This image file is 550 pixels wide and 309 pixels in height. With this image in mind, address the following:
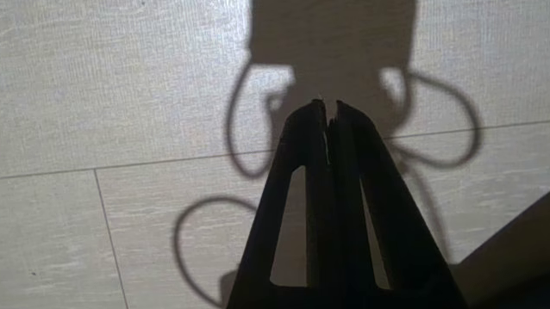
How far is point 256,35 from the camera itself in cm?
45.2

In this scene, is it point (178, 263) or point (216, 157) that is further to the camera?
point (178, 263)

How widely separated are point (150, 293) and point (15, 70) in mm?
234

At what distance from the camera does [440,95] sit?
46.4cm

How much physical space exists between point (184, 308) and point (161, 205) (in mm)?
108

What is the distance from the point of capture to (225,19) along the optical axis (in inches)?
17.62

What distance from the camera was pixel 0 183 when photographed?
0.499 m

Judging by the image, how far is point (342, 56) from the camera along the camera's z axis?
45.5 cm

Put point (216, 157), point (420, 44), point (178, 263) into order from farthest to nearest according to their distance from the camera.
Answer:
1. point (178, 263)
2. point (216, 157)
3. point (420, 44)

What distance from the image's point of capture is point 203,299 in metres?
0.531

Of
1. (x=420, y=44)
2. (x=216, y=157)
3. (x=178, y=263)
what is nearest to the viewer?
(x=420, y=44)

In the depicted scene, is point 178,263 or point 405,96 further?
point 178,263

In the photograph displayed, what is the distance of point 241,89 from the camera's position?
18.34 inches

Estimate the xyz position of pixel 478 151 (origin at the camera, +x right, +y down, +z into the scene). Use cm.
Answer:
(17.4, -0.3, 47.9)

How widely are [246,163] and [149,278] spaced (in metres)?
0.147

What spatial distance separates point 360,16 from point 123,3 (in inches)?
7.46

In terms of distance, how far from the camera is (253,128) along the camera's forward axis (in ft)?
1.562

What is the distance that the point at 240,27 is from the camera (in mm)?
450

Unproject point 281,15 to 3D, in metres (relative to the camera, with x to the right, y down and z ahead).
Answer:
(0.005, -0.111, 0.446)

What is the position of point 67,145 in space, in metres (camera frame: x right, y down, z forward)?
(-0.180, -0.008, 0.485)

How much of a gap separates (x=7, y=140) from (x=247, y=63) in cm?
22.1

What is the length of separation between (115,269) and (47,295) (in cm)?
7.4
